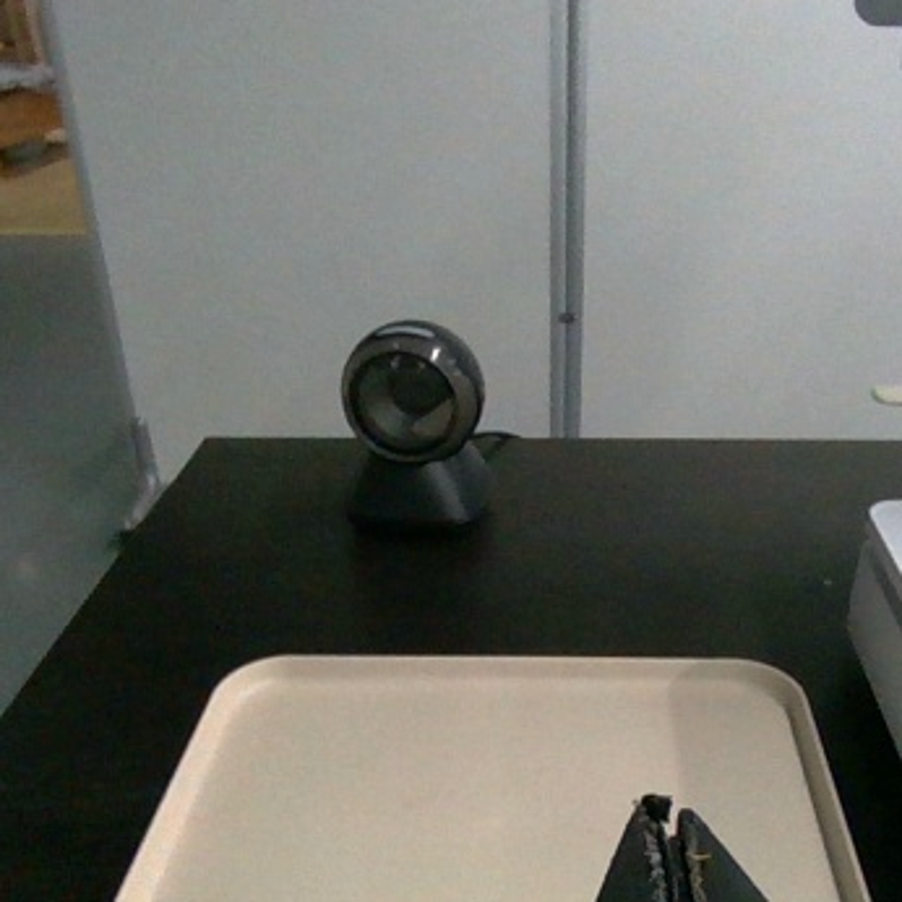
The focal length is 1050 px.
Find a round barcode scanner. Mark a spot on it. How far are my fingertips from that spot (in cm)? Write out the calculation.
Where the fingertips would meet: pixel (659, 841), depth: about 10.0 cm
Round barcode scanner: pixel (413, 389), depth: about 67.8 cm
Forward = object depth - fingertip depth = 67.8 - 10.0 = 57.8 cm
Right of the fingertips: about -10.8 cm
Down from the fingertips: about -16.1 cm
Straight-line distance = sqrt(forward^2 + right^2 + down^2) = sqrt(57.8^2 + (-10.8)^2 + (-16.1)^2) = 61.0 cm
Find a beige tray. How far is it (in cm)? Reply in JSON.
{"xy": [381, 832], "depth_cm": 47.6}
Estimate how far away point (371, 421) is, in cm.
69.0
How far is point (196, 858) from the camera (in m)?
0.46
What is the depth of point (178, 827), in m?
0.47
